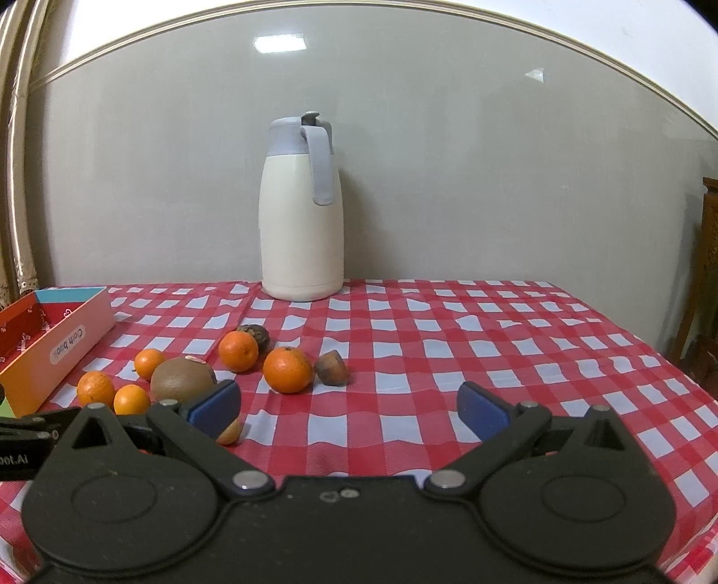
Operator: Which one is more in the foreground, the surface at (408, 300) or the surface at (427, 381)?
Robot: the surface at (427, 381)
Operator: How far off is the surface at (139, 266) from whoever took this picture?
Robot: 59.4 centimetres
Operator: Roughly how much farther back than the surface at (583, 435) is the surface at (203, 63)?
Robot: 39.6 centimetres
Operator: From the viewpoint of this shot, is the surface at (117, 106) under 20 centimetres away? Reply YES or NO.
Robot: NO
